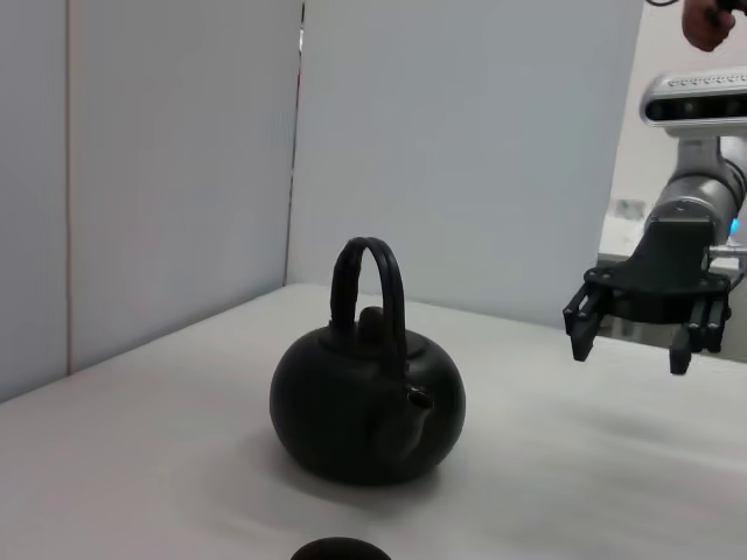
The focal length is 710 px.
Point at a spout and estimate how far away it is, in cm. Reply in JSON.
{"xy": [400, 431], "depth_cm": 43.1}
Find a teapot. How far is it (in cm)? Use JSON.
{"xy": [367, 393], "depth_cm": 43.6}
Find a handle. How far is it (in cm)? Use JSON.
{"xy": [346, 277], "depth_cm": 47.2}
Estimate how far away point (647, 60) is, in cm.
252.0
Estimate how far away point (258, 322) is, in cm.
79.9
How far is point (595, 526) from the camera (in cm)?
44.5
